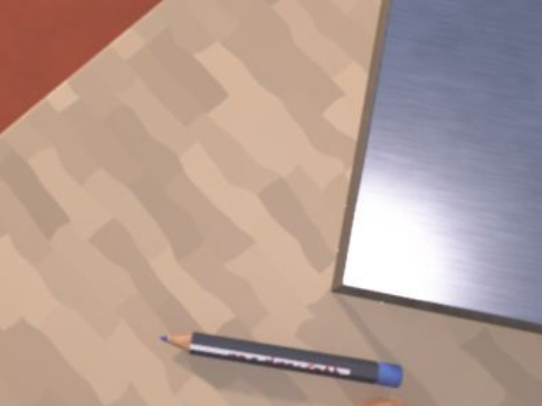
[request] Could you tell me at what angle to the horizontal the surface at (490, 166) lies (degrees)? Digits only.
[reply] 0
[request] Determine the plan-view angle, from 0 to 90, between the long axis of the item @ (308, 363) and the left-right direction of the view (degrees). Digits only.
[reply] 8
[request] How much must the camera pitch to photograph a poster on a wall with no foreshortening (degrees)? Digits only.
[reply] 79
